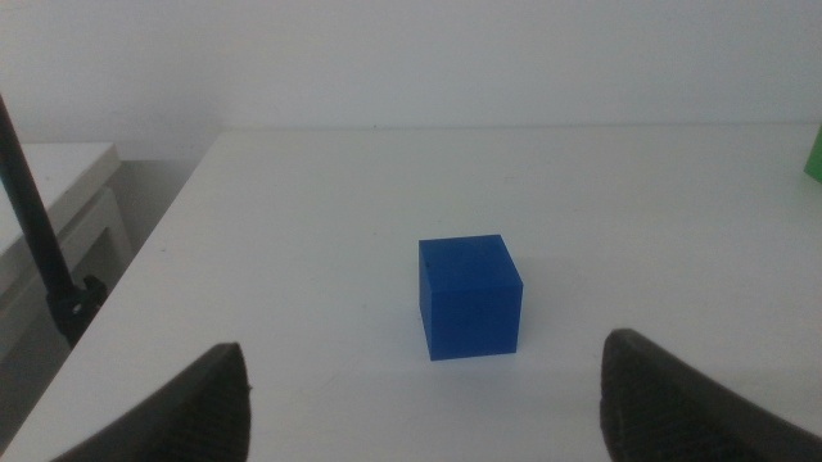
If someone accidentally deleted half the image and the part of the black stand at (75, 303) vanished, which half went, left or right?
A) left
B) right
A) left
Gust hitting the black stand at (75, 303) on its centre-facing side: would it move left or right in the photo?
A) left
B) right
A) left
